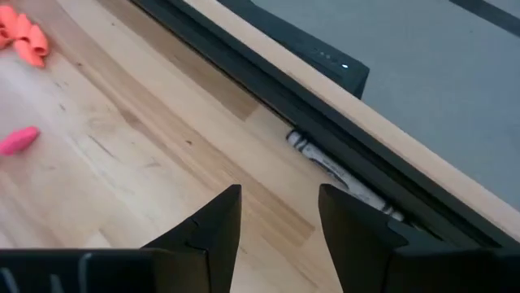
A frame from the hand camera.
hmm, the black frame rail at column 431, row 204... left of my hand or right?
right
